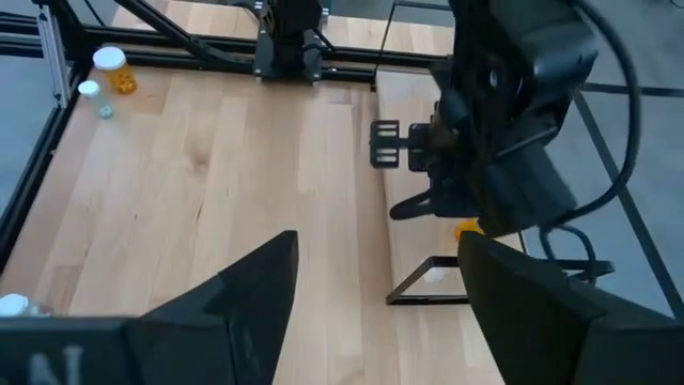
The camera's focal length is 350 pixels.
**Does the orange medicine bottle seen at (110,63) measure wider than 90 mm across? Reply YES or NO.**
NO

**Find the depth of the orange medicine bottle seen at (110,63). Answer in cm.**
54.5 cm or so.

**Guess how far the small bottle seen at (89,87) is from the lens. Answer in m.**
About 0.524 m from the camera.

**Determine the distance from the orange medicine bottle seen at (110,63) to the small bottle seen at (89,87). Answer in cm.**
Best guess: 5.2 cm.

